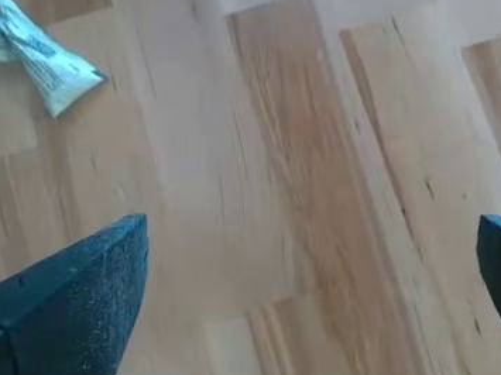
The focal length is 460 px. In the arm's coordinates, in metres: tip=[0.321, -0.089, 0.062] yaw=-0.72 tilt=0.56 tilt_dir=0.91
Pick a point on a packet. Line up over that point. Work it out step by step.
Packet: pixel (2, 38)
Spot straight below the gripper: (309, 237)
Offset right in the picture ≈ -0.121 m
Offset up in the picture ≈ 0.076 m
Picture right, in the arm's axes = (cos(yaw), sin(yaw)) = (cos(-0.72), sin(-0.72)) = (0.752, -0.659)
Picture up, in the arm's axes = (-sin(yaw), cos(yaw)) = (0.659, 0.752)
Move = offset right × picture right + offset up × picture up = -0.121 × (0.752, -0.659) + 0.076 × (0.659, 0.752) = (-0.041, 0.137) m
Goal = tip + move = (0.321, -0.089) + (-0.041, 0.137) = (0.280, 0.048) m
Length of the move = √((-0.041)² + 0.137²) = 0.143 m
Already lined up (within 0.02 m)? 0.143 ≥ 0.02, so no
